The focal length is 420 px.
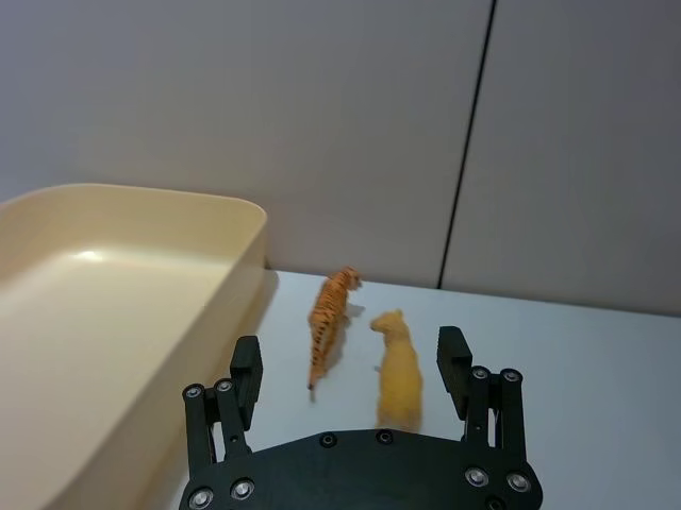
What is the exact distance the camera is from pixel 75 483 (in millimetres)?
180

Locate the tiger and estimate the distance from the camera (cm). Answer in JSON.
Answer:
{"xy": [331, 312], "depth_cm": 33.6}

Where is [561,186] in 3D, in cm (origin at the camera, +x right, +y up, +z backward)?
(21.6, 6.8, -41.1)

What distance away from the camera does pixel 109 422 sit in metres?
0.29

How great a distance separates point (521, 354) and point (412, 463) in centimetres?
32.4

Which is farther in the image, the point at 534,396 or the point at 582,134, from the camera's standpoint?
the point at 582,134

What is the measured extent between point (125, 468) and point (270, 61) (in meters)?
0.34

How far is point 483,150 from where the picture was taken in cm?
40.2

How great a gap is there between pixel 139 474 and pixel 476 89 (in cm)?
39.2

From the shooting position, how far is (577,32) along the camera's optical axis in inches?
13.73

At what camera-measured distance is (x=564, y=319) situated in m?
0.44

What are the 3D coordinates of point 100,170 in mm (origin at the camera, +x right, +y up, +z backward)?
(-266, 93, -455)

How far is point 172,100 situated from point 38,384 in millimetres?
277

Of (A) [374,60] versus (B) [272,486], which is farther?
(A) [374,60]

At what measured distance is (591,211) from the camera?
0.42 m

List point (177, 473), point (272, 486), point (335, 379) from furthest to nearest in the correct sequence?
point (335, 379), point (177, 473), point (272, 486)

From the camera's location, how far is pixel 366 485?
0.333 feet

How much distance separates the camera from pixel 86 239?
0.47 m
